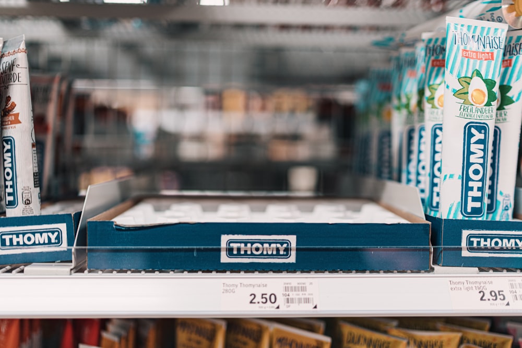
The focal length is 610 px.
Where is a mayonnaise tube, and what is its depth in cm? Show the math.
Position in the image: (470, 114)
Endpoints: (462, 217), (476, 21)
Size in the image = √((476 - 462)² + (217 - 21)²) = 196 px
Physical size ≈ 17.6 cm
Distance from the camera = focal length × physical size / size in the image = 610 × 17.6 / 196 = 54.8 cm
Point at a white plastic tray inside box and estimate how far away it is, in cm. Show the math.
Position in the image: (254, 213)
Endpoints: (112, 219), (404, 219)
Size in the image = 404 - 112 = 292 px
Physical size ≈ 31.3 cm
Distance from the camera = focal length × physical size / size in the image = 610 × 31.3 / 292 = 65.4 cm
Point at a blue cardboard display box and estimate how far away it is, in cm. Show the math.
Position in the image: (259, 244)
Endpoints: (86, 239), (428, 244)
Size in the image = √((428 - 86)² + (244 - 239)²) = 342 px
Physical size ≈ 30.1 cm
Distance from the camera = focal length × physical size / size in the image = 610 × 30.1 / 342 = 53.7 cm
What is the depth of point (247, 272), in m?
0.549
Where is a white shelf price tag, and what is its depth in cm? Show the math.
Position in the image: (269, 295)
Endpoints: (221, 295), (318, 295)
Size in the image = 318 - 221 = 97 px
Physical size ≈ 8.4 cm
Distance from the camera = focal length × physical size / size in the image = 610 × 8.4 / 97 = 52.8 cm
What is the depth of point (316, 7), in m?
0.741
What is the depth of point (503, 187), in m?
0.572
